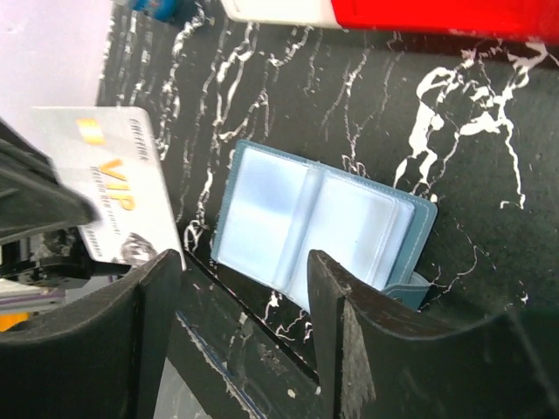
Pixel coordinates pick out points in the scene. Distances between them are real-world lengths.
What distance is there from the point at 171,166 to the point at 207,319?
0.178m

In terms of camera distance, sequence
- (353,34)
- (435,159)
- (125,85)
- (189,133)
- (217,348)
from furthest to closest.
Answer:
(125,85) > (189,133) > (217,348) > (353,34) > (435,159)

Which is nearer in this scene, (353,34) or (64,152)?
(64,152)

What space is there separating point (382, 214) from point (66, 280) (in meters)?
0.330

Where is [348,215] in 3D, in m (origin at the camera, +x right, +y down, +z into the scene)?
(0.044, 0.004, 0.247)

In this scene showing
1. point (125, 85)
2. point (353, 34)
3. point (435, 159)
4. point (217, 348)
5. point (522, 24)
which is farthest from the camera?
point (125, 85)

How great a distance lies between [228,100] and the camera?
362 millimetres

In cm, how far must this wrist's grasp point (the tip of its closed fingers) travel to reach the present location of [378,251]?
11.1

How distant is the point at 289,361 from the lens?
11.55 inches

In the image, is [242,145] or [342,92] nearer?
[342,92]

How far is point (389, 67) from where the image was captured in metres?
0.243

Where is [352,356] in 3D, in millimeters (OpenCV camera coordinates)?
(16, 31, 81)

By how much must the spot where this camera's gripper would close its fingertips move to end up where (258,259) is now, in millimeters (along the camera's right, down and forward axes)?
(-1, 19, 138)

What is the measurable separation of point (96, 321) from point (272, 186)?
20.8 centimetres

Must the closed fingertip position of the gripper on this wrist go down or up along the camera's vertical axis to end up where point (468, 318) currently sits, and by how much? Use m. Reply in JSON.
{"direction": "down", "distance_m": 0.038}

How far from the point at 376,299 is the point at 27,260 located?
0.386 metres

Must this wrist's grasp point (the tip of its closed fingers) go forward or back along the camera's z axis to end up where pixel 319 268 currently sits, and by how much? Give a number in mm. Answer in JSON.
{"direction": "back", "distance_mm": 27}

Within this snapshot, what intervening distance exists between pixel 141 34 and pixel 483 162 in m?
0.478

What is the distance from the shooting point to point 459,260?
20.7cm

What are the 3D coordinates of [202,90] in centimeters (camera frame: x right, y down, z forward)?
(-8.1, -12.5, 39.4)

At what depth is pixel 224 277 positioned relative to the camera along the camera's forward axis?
0.352 meters

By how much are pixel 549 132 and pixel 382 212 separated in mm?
90

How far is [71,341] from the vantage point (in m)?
0.062

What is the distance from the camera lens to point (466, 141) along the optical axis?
20.8 centimetres

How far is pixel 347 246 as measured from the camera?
24.7cm

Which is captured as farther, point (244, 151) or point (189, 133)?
point (189, 133)

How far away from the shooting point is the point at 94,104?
2.143 feet
